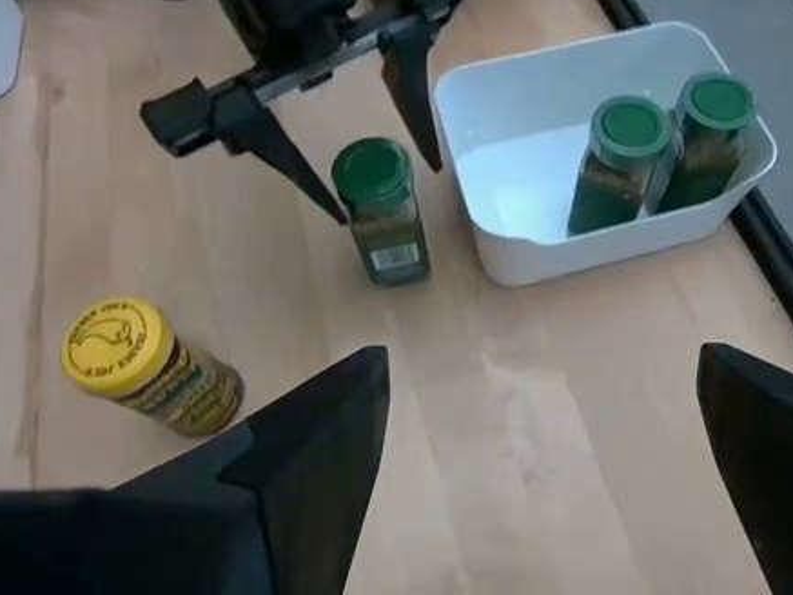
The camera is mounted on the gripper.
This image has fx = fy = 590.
What width must the gripper clear to close on the green lid at (714, 97)?
Close to 4.0 centimetres.
How far should the jaws open to grab the green-lidded jar at (371, 165)?
Roughly 3.7 centimetres.
Estimate the camera's range to the green-lidded jar at (371, 165).
Around 32.5 centimetres.
